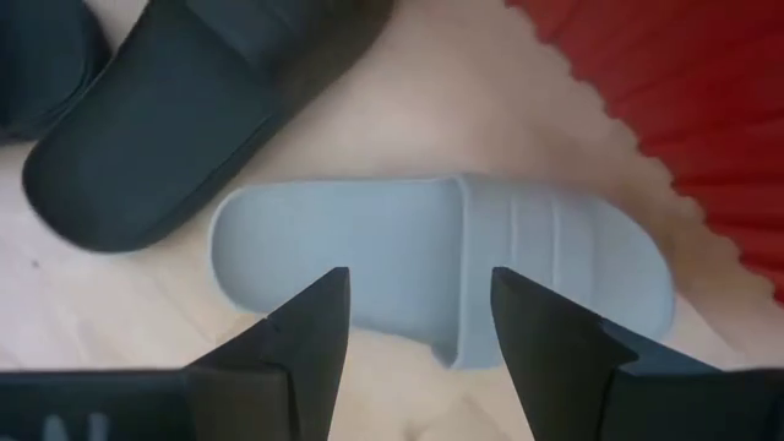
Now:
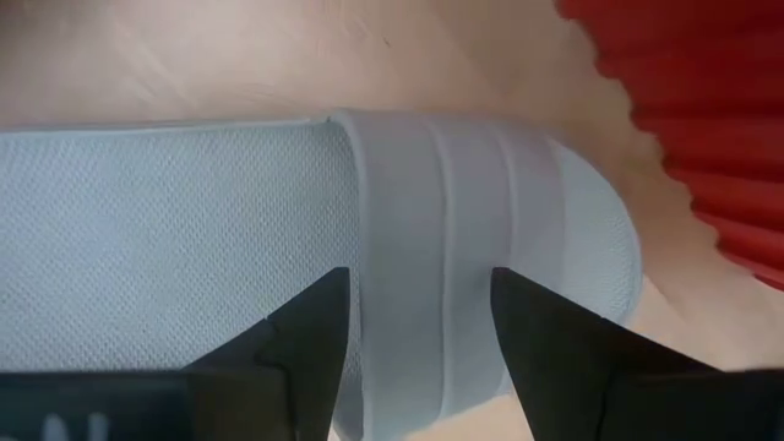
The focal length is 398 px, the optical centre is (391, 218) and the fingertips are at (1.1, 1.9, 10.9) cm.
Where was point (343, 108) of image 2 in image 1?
[463, 172]
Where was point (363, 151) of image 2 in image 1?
[469, 198]
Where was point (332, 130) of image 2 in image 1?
[451, 186]
